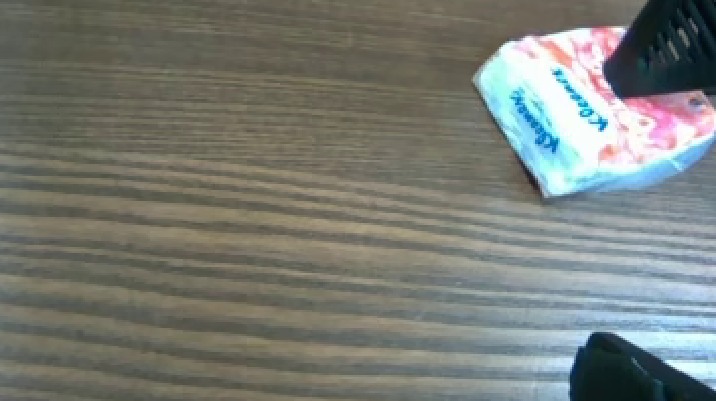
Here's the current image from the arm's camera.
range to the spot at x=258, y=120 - 0.225m
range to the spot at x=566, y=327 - 0.241m
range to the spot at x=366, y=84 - 0.245m
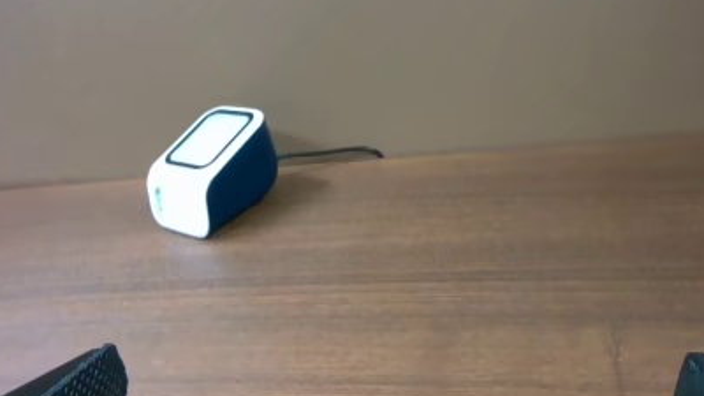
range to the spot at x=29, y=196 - 0.742m
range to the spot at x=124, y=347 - 0.431m
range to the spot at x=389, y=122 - 0.623m
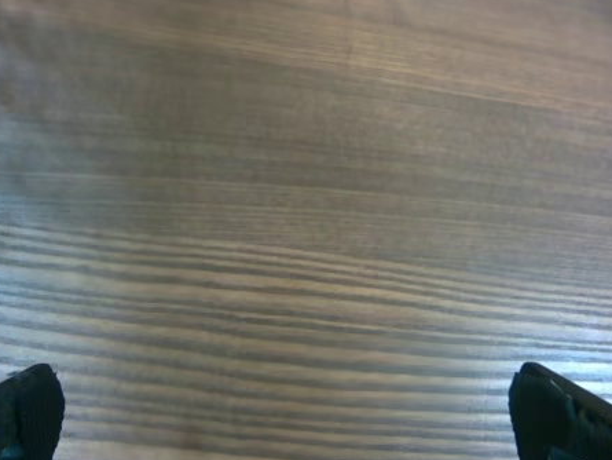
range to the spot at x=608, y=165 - 0.299m
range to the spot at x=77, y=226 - 0.200m
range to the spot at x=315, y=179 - 0.241m
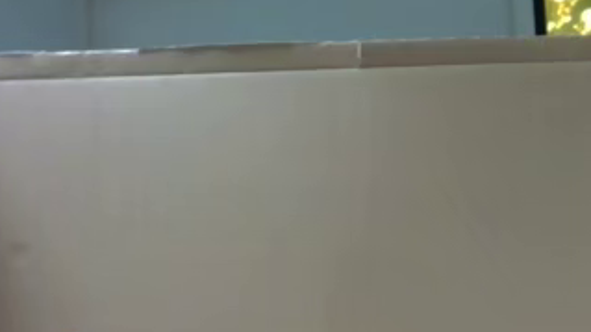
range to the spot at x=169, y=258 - 0.784m
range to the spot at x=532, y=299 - 0.675m
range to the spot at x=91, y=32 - 3.023m
